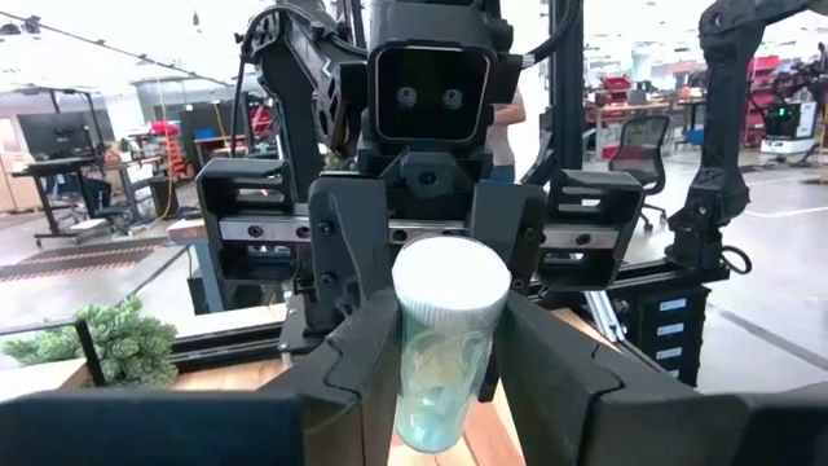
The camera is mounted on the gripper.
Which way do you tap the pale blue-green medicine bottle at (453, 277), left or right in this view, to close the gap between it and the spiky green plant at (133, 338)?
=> left
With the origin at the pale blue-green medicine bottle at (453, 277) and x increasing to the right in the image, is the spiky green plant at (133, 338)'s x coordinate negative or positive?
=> negative
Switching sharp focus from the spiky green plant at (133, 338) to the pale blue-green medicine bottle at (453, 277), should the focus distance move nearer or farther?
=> nearer
